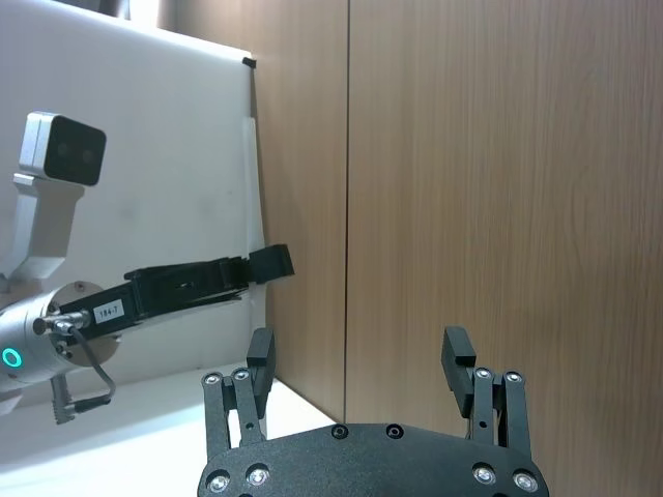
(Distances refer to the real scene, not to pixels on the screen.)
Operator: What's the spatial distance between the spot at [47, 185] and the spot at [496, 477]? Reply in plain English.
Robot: The real-world distance between the spot at [47, 185] and the spot at [496, 477] is approximately 11.5 inches.
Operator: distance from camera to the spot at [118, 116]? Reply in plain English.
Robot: From the viewpoint of this photo, the spot at [118, 116] is 28.3 inches away.
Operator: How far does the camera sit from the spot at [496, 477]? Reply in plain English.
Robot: The spot at [496, 477] has a depth from the camera of 4.3 inches.
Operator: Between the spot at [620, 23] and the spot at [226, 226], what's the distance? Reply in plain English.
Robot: The real-world distance between the spot at [620, 23] and the spot at [226, 226] is approximately 28.3 inches.
